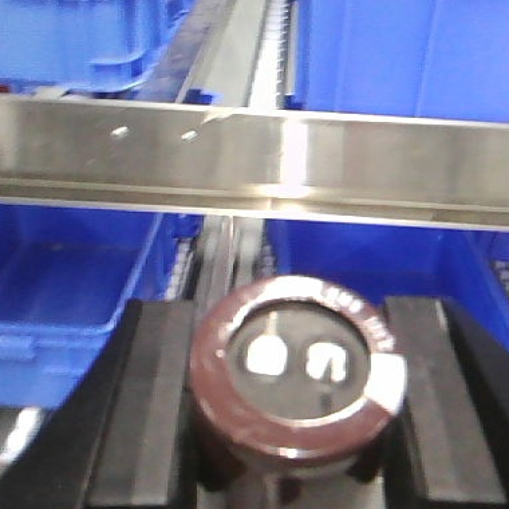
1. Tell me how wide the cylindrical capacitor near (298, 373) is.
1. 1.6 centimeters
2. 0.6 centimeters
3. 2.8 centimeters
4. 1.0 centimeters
3. 2.8 centimeters
